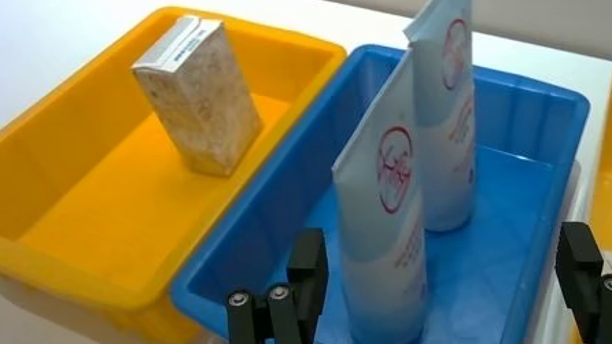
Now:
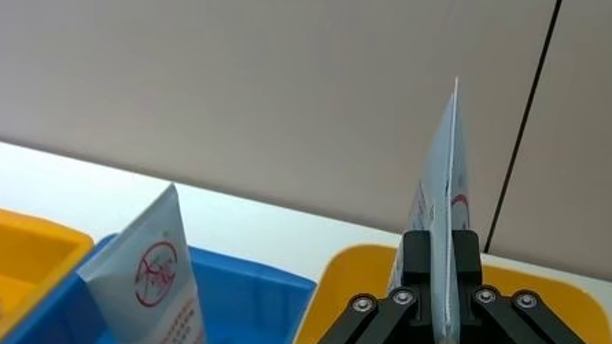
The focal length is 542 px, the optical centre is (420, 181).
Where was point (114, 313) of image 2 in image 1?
[422, 88]
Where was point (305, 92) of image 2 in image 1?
out of view
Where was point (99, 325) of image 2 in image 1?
hidden
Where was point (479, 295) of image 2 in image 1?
on the gripper
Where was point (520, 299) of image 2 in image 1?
on the gripper
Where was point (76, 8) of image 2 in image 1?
out of view
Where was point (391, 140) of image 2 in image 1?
out of view
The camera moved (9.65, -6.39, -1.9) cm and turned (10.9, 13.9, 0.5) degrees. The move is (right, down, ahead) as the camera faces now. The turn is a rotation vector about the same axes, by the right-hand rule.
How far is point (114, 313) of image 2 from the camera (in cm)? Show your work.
In image 1: (422, 88)
Lens distortion: small
Without the rotation = (422, 88) rotated by (-10.9, -13.9, -0.5) degrees = (288, 192)
Disparity in x = 288 - 114 = 174 px
Pixels from centre = 288 - 420 = -132 px
Depth = (focal length * move right - pixels from centre * move ahead) / disparity = (542 * 9.65 - (-132) * (-1.9)) / 174 = (5230.3 - 250.8) / 174 = 4979.5 / 174 = 28.6 cm
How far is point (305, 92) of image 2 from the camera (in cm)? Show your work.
In image 1: out of view, so can't triangulate
Depth ≈ 47.4 cm
